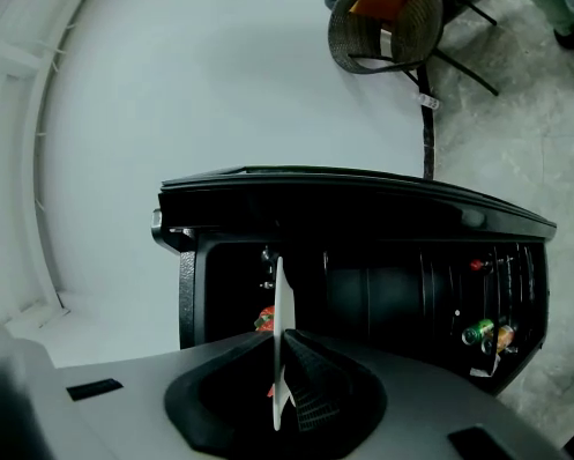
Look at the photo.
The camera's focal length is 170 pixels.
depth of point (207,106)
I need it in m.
That's 0.624 m.
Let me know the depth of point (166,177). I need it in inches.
Looks like 25.2 in.
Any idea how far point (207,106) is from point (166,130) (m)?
That's roughly 0.198 m.
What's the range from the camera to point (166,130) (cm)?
Depth: 61.5 cm.
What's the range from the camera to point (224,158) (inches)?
I'd estimate 26.5 in.
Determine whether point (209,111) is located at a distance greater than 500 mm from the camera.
Yes
